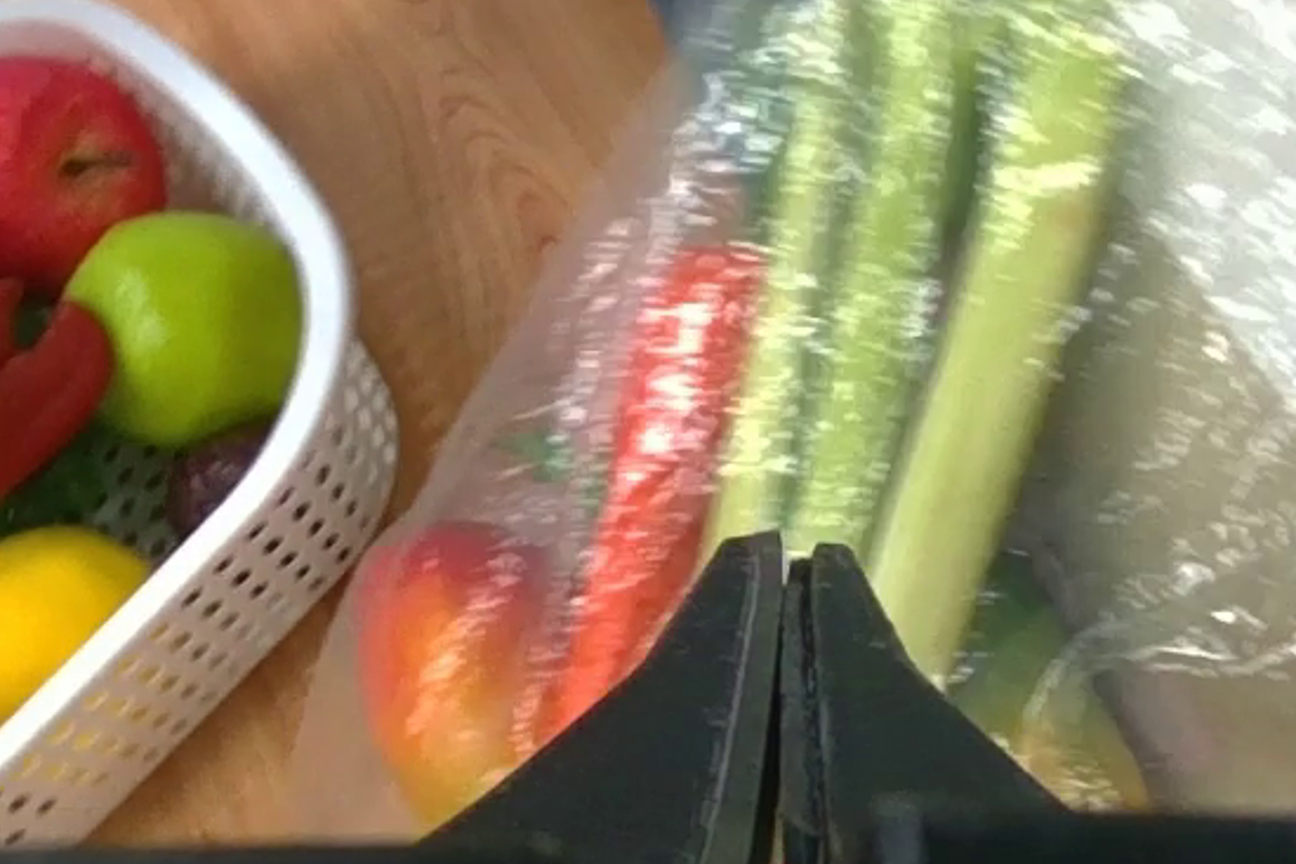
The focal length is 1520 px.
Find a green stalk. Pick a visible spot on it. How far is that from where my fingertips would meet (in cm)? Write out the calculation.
Where the fingertips would meet: pixel (770, 584), depth ≈ 14.9 cm
Green stalk: pixel (1033, 241), depth ≈ 28.5 cm
Forward = object depth - fingertip depth = 28.5 - 14.9 = 13.6 cm
Right of the fingertips ≈ 4.9 cm
Down from the fingertips ≈ -4.9 cm
Total distance = √(forward² + right² + down²) = √(13.6² + 4.9² + (-4.9)²) = 15.3 cm
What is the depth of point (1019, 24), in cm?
30.0
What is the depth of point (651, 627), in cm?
30.8
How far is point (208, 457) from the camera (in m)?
0.430
